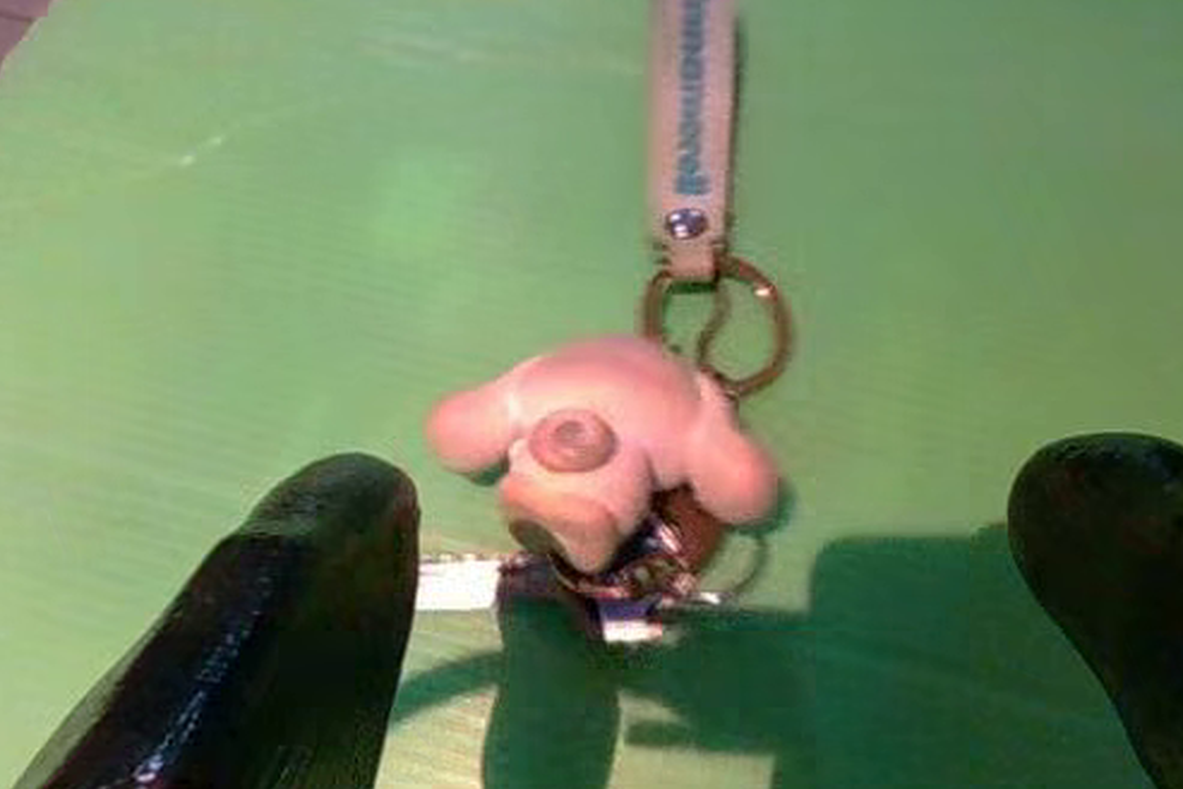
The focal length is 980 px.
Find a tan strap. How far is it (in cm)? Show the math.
Location: (692, 1)
Edge pixels: (652, 121), (733, 123)
Span in pixels = √((733 - 652)² + (123 - 121)²) = 81 px
Physical span ≈ 1.4 cm
Depth = focal length × physical span / span in pixels = 980 × 1.4 / 81 = 16.9 cm
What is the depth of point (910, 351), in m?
0.153
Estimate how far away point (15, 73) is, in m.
0.175
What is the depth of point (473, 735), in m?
0.130
